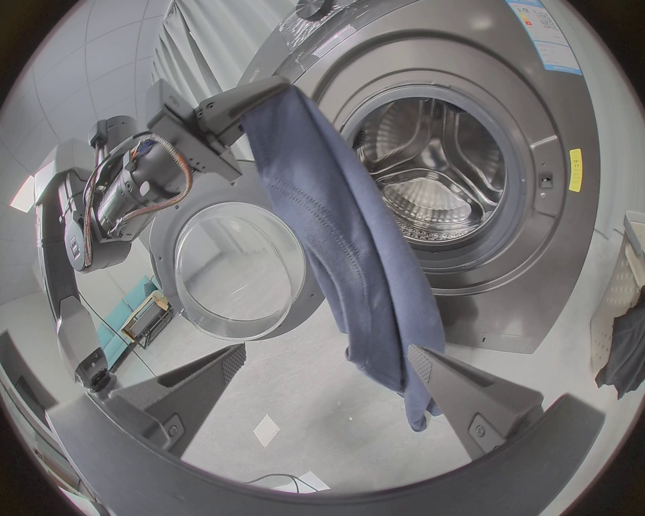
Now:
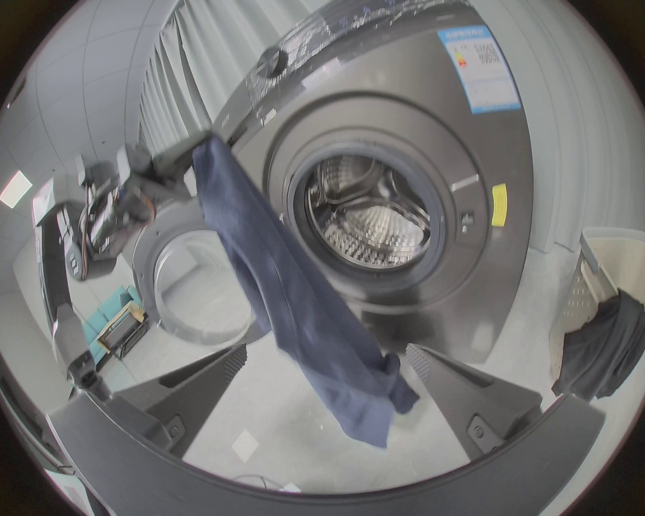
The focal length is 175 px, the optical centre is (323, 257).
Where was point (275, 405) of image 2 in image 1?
[307, 398]
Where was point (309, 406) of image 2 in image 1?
[346, 399]
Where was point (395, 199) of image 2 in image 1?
[441, 169]
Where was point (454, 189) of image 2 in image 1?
[534, 148]
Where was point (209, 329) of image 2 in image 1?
[235, 316]
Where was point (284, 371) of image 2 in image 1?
[316, 360]
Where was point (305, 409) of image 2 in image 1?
[341, 402]
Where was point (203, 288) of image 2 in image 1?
[230, 270]
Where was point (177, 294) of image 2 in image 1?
[200, 278]
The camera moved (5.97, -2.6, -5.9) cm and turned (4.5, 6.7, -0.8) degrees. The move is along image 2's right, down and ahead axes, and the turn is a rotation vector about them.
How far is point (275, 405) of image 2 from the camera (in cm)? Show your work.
In image 1: (307, 398)
Lens distortion: too large to triangulate
Depth by eye ~ 49.5 cm
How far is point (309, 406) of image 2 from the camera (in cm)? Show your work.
In image 1: (346, 399)
Lens distortion: too large to triangulate
Depth by eye ~ 46.2 cm
